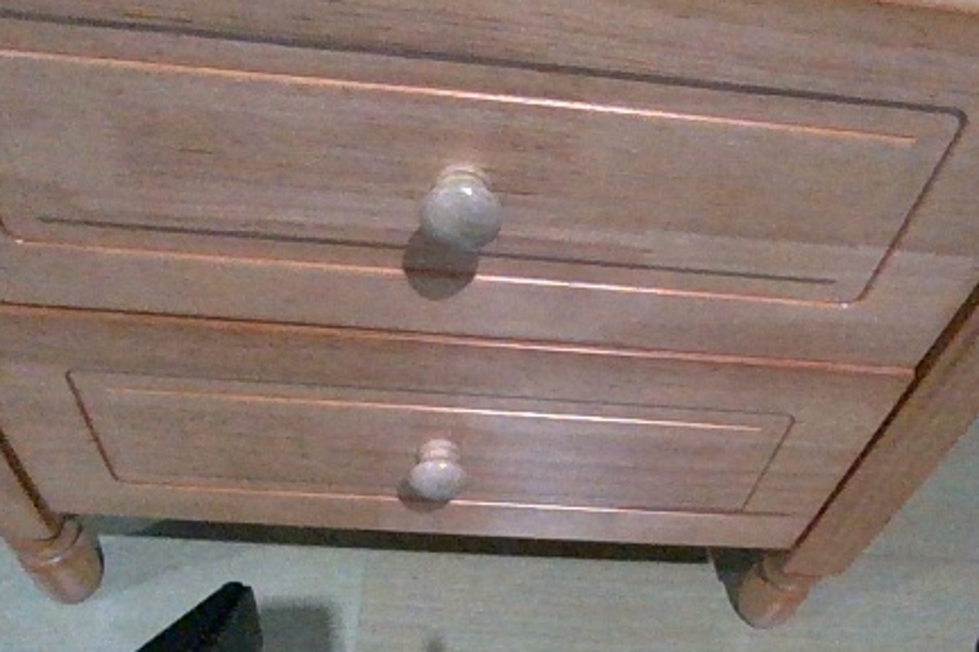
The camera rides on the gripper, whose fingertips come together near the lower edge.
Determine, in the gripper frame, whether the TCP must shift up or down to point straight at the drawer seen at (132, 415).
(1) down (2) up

(1)

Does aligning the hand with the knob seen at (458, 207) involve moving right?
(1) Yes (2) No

(2)

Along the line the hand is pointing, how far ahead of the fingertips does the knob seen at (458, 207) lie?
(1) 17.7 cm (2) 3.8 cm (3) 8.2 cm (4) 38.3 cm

(1)

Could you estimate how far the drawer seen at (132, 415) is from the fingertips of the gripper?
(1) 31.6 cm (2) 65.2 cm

(1)

